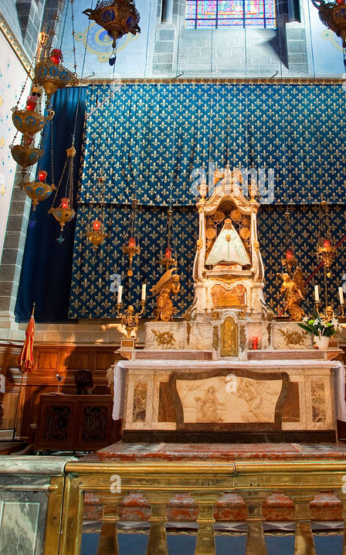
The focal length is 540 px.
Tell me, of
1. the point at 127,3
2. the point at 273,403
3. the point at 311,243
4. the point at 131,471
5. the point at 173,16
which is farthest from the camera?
the point at 173,16

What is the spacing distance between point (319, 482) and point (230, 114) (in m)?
10.0

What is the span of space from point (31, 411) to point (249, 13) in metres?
10.0

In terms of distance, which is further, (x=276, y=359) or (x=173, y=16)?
(x=173, y=16)

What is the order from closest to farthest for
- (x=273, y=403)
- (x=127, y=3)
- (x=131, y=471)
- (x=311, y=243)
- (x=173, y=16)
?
(x=131, y=471), (x=273, y=403), (x=127, y=3), (x=311, y=243), (x=173, y=16)

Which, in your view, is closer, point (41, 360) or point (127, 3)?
point (127, 3)

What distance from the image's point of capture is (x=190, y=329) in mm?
8051

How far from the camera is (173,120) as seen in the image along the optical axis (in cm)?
1121

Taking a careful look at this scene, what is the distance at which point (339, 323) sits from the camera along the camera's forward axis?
9441mm

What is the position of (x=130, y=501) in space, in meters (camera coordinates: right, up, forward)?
(-0.35, -1.99, 5.18)

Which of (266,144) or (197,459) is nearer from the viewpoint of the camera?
(197,459)

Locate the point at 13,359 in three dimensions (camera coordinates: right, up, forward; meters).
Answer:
(-2.78, -1.39, 10.11)

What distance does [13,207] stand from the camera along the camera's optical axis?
1082 cm

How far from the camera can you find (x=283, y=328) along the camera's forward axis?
7.78 m

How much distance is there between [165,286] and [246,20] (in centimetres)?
750

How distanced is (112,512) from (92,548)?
222 cm

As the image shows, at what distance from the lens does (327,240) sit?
31.3ft

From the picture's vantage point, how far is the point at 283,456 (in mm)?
2366

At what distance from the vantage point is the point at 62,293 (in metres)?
10.7

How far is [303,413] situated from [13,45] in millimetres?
8543

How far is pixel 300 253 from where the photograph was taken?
10273mm

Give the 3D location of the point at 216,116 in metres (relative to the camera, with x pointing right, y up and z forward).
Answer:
(0.93, 3.44, 11.11)

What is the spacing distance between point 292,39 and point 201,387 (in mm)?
8395
